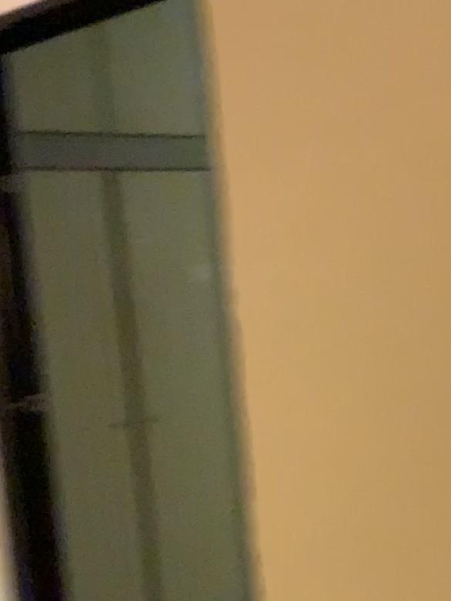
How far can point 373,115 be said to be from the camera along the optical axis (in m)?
0.87

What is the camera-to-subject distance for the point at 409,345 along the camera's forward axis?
863 mm

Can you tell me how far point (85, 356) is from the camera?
4473 millimetres

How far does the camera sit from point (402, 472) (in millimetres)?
874

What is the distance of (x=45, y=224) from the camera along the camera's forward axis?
14.9ft

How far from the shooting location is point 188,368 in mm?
4627

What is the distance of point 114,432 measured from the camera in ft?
14.2

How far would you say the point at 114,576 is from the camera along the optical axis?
4.21 m

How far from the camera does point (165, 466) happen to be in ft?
14.7
